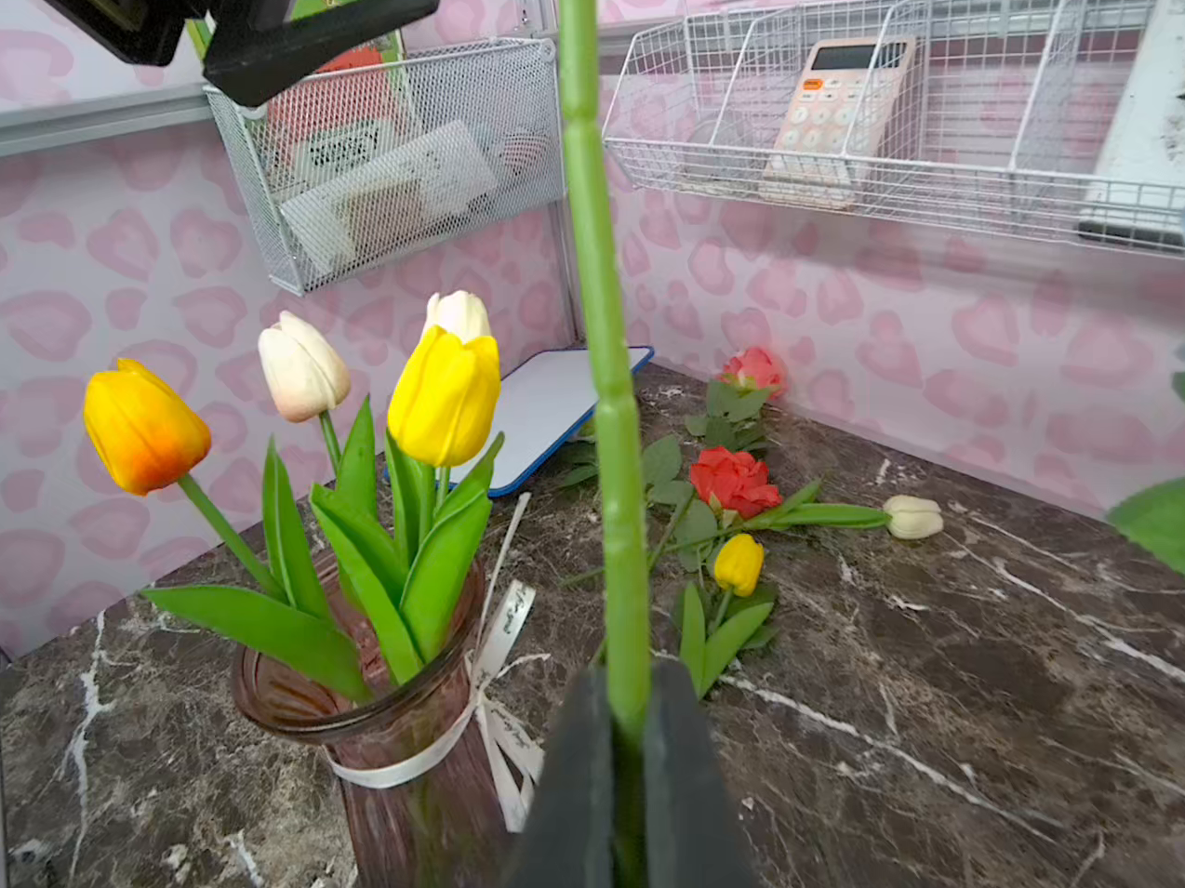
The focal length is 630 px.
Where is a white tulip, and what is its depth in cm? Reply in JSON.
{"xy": [303, 367], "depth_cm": 27.5}
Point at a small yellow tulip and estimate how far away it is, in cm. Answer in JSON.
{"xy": [743, 553], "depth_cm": 49.9}
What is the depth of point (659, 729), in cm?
7.7
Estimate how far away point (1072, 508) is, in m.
0.558
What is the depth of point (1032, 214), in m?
0.385
